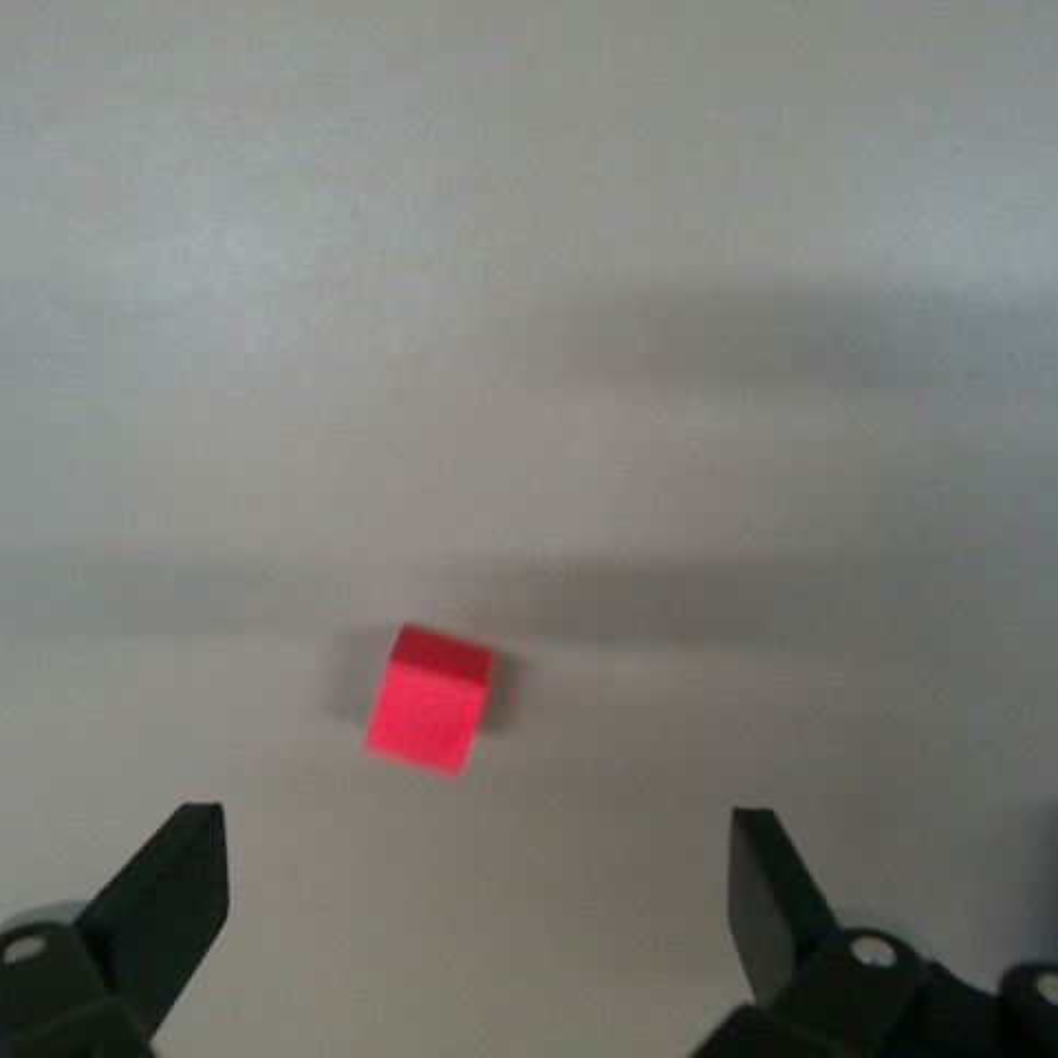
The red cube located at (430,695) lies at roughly 281 mm from the camera.
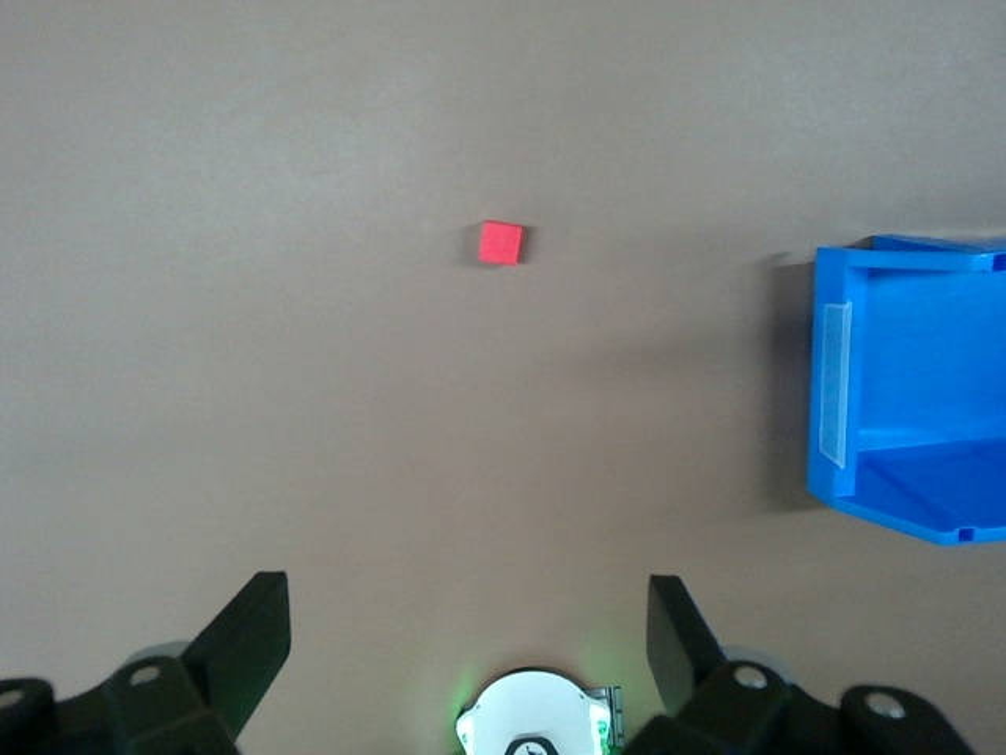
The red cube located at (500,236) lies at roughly 558 mm from the camera.
